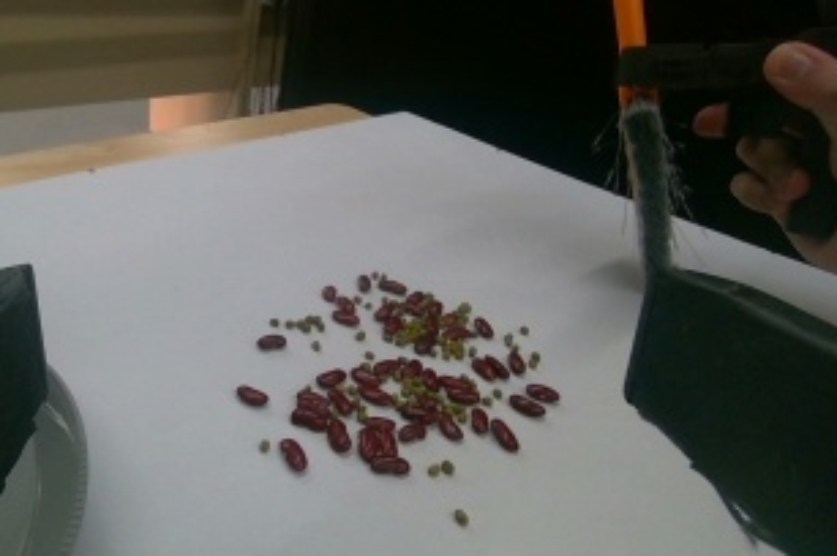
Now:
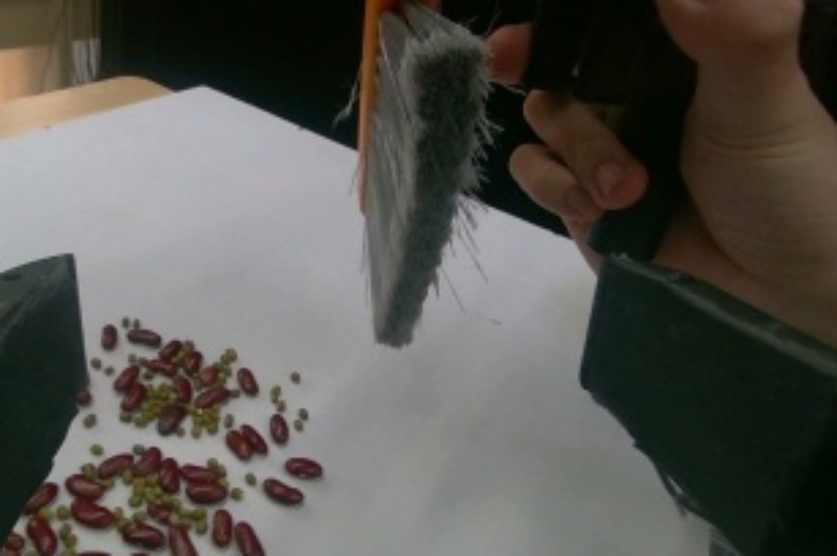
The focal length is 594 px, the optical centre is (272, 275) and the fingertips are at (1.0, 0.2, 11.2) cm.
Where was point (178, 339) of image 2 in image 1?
[420, 290]
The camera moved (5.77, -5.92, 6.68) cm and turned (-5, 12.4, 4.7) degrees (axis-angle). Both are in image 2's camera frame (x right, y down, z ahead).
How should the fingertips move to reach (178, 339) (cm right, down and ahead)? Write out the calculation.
In image 1: (420, 290)
Lens distortion: small
Corrected for the turn = (420, 290) rotated by (5, -12.4, -4.7) degrees = (287, 232)
Parallax in x = 287 - 178 = 109 px
Pixels from centre = 287 - 272 = 15 px
Depth = (focal length * move right - pixels from centre * move ahead) / parallax = (594 * 5.77 - 15 * 6.68) / 109 = (3427.38 - 100.2) / 109 = 3327.18 / 109 = 30.5 cm
Right of the camera = (x - centre x) * depth / focal length = (178 - 272) * 30.5 / 594 = -4.8 cm
Down from the camera = (y - centre y) * depth / focal length = (339 - 275) * 30.5 / 594 = 3.3 cm
From the fingertips = (right, down, depth) - fingertips = (-4.8, 3.3, 30.5) - (1.0, 0.2, 11.2) = (-5.8, 3.1, 19.3) cm
Would closing now pinch that exact spot? no
